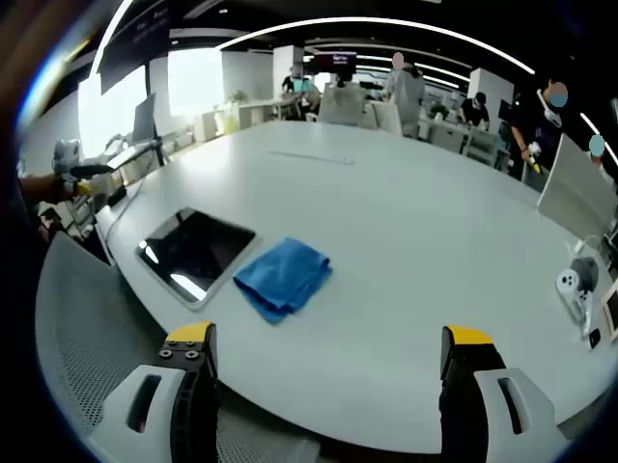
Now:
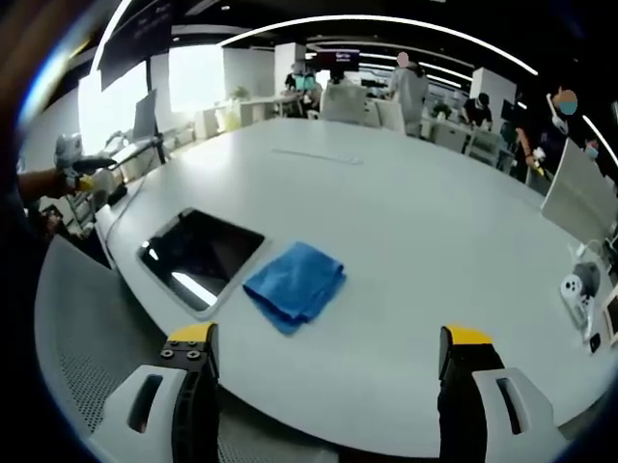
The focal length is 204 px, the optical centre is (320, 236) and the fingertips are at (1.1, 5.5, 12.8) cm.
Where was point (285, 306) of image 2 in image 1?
[272, 296]
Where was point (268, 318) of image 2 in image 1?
[257, 309]
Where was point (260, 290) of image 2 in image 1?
[249, 282]
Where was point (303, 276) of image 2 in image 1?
[290, 269]
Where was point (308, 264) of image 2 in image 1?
[295, 258]
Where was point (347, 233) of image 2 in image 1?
[336, 230]
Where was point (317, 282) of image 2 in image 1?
[303, 275]
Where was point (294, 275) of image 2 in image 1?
[281, 268]
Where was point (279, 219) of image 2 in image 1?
[273, 217]
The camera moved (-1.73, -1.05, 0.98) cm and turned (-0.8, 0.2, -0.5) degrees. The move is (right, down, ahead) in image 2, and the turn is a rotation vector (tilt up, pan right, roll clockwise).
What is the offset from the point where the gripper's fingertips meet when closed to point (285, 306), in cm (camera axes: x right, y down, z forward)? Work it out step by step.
In image 1: (272, 296)
Lens distortion: small
Corrected for the turn = (272, 296) rotated by (0.8, -0.2, 0.5) degrees = (271, 293)
Parallax in x = 271 - 285 = -14 px
Pixels from centre = 271 - 320 = -49 px
Depth = (focal length · move right - pixels from centre · move ahead) / parallax = (204 · (-1.73) - (-49) · 0.98) / (-14) = (-352.92 - (-48.02)) / (-14) = -304.9 / (-14) = 21.8 cm
Right of the camera ≈ -4.0 cm
Down from the camera ≈ 7.9 cm
From the fingertips = (right, down, depth) - fingertips = (-4.0, 7.9, 21.8) - (1.1, 5.5, 12.8) = (-5.1, 2.4, 9.0) cm
Between the fingers? no
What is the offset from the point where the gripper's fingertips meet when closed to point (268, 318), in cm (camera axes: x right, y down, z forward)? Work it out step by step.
In image 1: (257, 309)
Lens distortion: small
Corrected for the turn = (257, 309) rotated by (0.8, -0.2, 0.5) degrees = (256, 305)
Parallax in y = 305 - 318 = -13 px
Pixels from centre = 305 - 236 = 69 px
Depth = (focal length · move down - pixels from centre · move ahead) / parallax = (204 · (-1.05) - 69 · 0.98) / (-13) = (-214.2 - 67.62) / (-13) = -281.82 / (-13) = 21.7 cm
Right of the camera ≈ -6.0 cm
Down from the camera ≈ 9.5 cm
From the fingertips = (right, down, depth) - fingertips = (-6.0, 9.5, 21.7) - (1.1, 5.5, 12.8) = (-7.1, 4.0, 8.9) cm
Between the fingers? no
